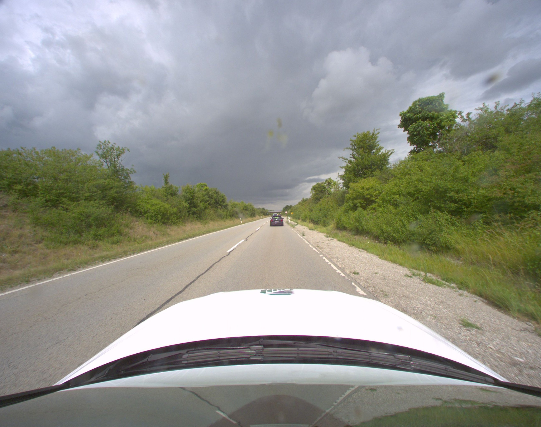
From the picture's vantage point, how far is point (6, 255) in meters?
7.32

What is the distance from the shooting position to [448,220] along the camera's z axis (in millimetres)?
7439

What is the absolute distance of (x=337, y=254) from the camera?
777cm

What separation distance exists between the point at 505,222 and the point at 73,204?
1960 centimetres

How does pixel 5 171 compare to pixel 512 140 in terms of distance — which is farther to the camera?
pixel 5 171

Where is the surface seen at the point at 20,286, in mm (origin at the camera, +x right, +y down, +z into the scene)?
(-5859, 1707, 4682)

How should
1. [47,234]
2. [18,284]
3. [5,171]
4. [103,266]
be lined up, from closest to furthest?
[18,284] < [103,266] < [47,234] < [5,171]

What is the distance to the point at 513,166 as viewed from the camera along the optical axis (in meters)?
6.30

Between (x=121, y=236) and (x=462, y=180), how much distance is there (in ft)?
57.9

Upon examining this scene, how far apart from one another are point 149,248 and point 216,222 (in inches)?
937

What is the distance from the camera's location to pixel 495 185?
6.01 meters

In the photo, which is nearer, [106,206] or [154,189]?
[106,206]

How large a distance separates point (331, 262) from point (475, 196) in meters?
5.21

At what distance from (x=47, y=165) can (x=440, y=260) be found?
20.6 m

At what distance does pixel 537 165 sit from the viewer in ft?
20.3

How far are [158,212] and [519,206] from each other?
2125cm

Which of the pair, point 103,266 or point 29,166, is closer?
point 103,266

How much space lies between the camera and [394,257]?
7.30m

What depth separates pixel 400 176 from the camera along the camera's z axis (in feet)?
40.6

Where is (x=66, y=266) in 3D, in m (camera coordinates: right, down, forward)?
(-6.63, 1.71, 6.46)

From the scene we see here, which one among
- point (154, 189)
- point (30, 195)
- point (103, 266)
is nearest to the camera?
point (103, 266)

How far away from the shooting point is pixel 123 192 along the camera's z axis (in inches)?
651

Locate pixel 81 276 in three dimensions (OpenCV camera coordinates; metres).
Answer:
(-5.04, 1.66, 5.30)
